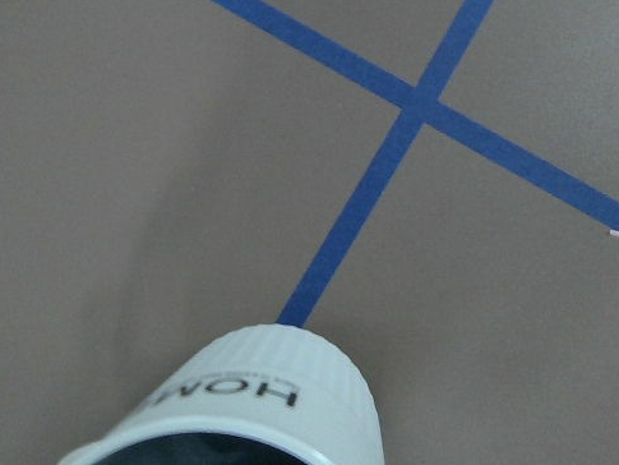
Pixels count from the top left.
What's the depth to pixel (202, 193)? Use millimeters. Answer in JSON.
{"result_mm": 235}
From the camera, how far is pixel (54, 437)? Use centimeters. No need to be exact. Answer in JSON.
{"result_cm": 24}
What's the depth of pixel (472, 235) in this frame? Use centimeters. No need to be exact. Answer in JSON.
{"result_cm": 23}
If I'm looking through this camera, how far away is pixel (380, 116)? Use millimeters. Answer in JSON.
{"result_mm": 229}
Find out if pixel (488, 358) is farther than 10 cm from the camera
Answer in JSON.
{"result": true}
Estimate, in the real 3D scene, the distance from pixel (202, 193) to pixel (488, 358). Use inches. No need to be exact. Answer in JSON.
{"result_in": 5}
